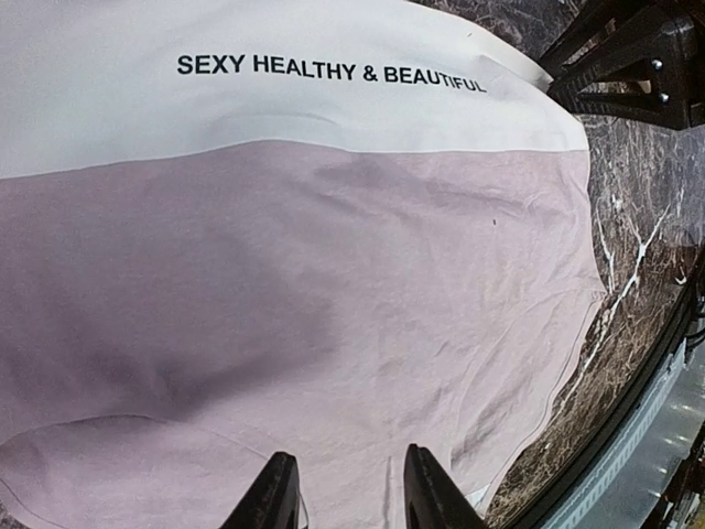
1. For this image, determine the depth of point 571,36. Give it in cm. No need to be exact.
16 centimeters.
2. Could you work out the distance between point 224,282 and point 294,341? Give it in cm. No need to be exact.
3 centimeters.
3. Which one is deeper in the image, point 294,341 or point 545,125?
Point 545,125.
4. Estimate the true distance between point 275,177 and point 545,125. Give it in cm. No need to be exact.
15 centimeters.
